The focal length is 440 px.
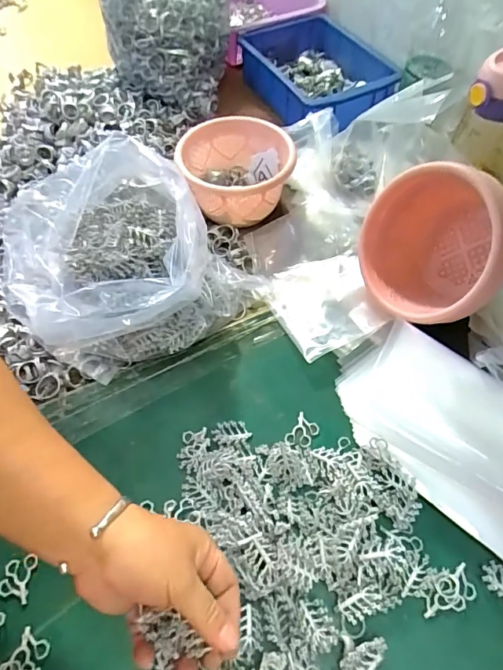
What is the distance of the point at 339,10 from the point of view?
710 millimetres

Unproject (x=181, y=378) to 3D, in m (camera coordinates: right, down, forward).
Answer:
(-0.074, 0.045, 0.468)

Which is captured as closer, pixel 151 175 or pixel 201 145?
pixel 151 175

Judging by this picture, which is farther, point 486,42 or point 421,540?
point 486,42

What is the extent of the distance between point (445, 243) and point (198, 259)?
279mm

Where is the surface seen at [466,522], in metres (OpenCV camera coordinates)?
(0.186, 0.162, 0.381)

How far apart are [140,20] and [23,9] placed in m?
0.68

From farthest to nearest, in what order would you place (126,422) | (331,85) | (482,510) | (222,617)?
(331,85) > (126,422) > (482,510) > (222,617)

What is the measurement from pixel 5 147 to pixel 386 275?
1.910 ft

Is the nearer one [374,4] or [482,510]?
[482,510]

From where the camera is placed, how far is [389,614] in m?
0.35

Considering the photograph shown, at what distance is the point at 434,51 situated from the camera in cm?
56.2

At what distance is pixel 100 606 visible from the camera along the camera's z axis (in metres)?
0.28

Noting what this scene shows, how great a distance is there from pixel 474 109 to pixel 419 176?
172 millimetres

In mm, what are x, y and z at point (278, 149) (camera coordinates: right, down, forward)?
(37, -251, 597)

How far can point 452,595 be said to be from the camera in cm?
35.9

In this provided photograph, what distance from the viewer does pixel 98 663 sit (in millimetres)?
338

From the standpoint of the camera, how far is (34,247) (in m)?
0.42

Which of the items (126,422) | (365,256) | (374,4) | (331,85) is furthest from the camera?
(331,85)

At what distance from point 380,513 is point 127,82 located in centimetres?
77.3

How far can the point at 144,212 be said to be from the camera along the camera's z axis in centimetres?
44.6

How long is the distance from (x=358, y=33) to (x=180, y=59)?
28.5 cm

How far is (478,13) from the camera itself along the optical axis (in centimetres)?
52.4
